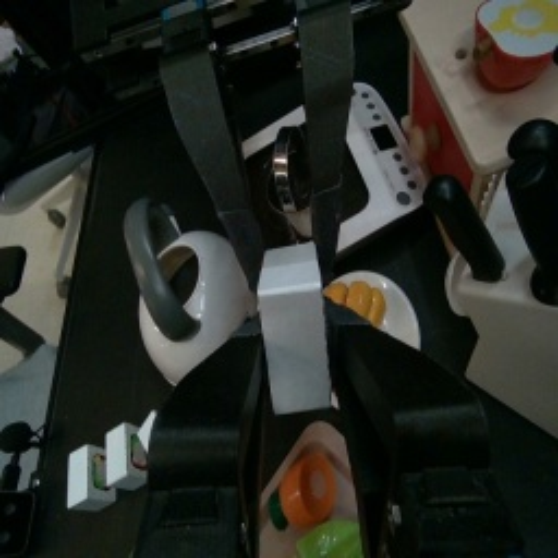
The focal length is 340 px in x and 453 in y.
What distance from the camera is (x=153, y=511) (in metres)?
0.068

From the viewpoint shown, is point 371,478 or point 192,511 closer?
point 192,511

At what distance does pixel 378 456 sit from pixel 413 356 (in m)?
0.029

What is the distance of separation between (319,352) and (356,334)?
0.49 inches

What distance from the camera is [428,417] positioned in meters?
0.072

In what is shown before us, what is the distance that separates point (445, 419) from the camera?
0.072 metres

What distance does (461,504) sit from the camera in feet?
0.220

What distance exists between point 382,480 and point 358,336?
0.108 feet

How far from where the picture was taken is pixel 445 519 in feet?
0.215

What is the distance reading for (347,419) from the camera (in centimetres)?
11.5

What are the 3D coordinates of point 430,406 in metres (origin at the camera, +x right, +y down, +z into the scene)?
(0.032, 0.021, 0.074)

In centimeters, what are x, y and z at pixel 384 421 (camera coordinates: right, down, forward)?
(2.4, 2.5, 7.9)

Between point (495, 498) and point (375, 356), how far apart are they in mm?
36

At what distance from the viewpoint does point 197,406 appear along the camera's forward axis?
7.8 cm

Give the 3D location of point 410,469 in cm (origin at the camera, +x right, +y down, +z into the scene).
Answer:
(2.7, 3.0, 7.1)

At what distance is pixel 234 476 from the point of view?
2.76 inches

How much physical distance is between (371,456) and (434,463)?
0.038 meters

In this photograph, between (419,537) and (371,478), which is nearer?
(419,537)

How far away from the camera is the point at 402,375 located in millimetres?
85

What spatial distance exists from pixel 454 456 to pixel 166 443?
6.0 centimetres
